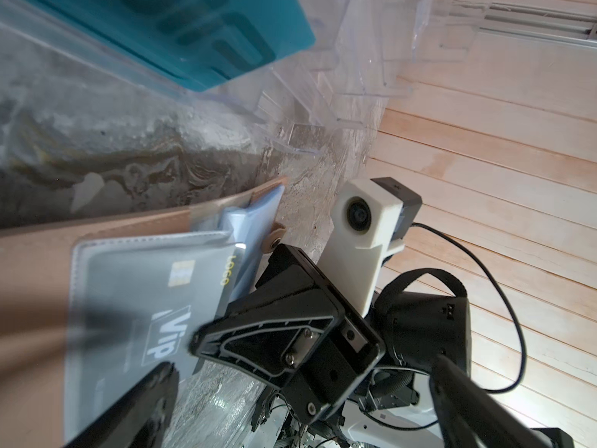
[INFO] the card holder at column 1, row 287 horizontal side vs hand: Left
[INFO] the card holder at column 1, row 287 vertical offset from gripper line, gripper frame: Up: 4.5cm
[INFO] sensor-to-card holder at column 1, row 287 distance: 6.5cm
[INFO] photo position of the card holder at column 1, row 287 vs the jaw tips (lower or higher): Higher
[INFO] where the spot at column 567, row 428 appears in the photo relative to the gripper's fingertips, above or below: Below
